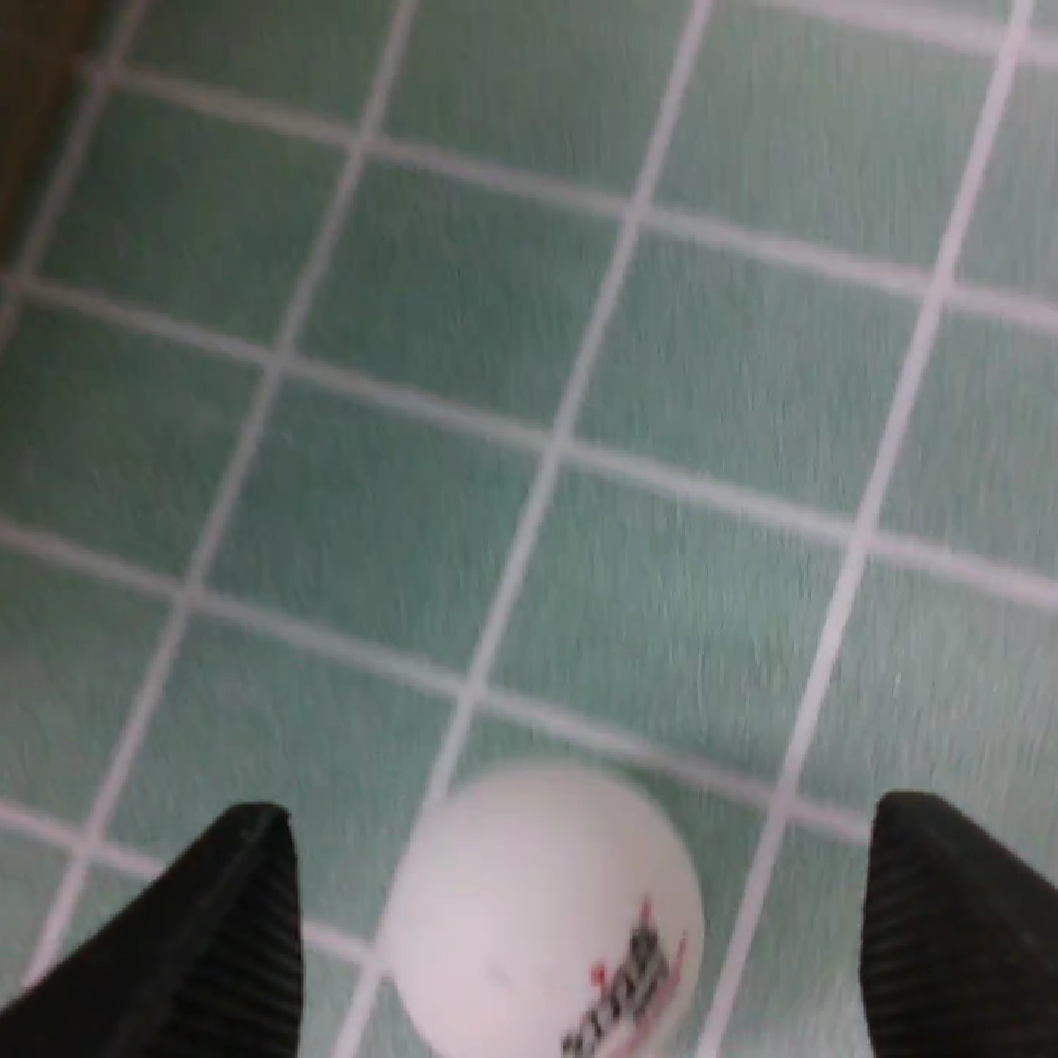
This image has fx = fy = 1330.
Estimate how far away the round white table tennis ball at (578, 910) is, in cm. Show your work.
Real size: about 3.8 cm
Endpoints: (388, 910), (703, 910)
Size in pixels = 703 - 388 = 315 px
Depth = focal length * real size / size in pixels = 1330 * 3.8 / 315 = 16.0 cm
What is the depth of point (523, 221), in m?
0.21
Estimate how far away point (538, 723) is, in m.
0.19
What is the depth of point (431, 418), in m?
0.21
